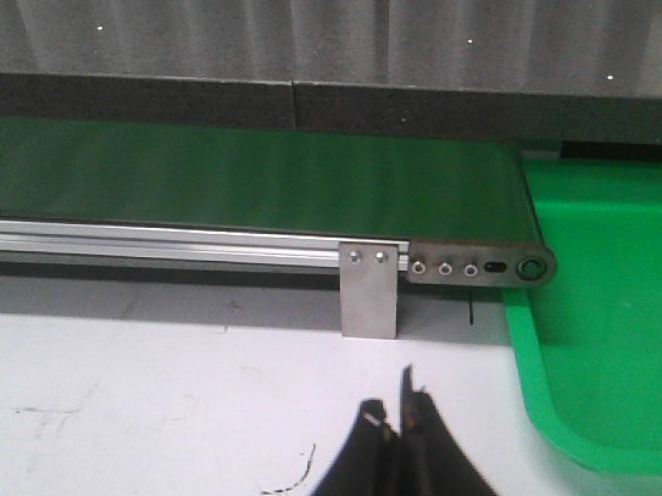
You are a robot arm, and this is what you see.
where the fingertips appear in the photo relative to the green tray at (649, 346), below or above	below
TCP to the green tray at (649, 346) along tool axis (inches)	9.1
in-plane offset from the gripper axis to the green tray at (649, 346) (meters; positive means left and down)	-0.154, 0.096
